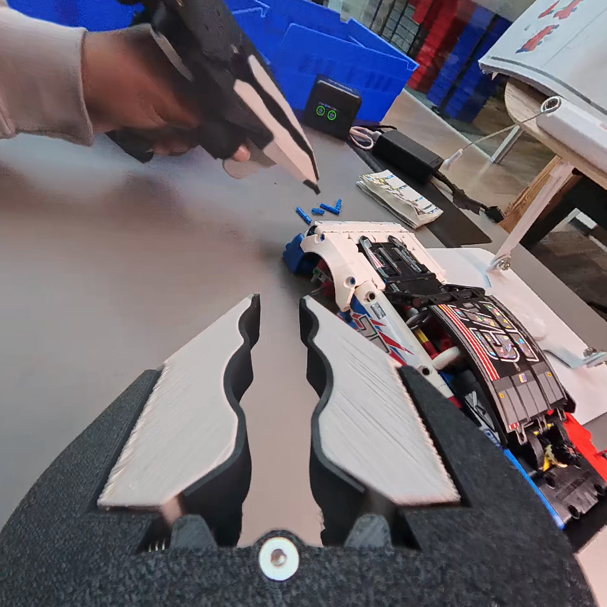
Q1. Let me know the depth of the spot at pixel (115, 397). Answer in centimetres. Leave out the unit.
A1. 18.0

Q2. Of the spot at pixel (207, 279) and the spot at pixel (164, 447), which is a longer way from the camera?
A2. spot at pixel (207, 279)

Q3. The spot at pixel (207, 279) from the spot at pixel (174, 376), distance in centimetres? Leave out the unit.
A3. 18.7

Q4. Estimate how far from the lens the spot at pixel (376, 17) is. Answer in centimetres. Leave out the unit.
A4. 490.3

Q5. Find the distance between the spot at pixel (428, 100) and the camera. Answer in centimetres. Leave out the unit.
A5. 469.6

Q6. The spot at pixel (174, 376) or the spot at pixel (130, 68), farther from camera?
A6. spot at pixel (130, 68)

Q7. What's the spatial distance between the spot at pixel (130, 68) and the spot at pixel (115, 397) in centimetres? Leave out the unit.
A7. 21.7

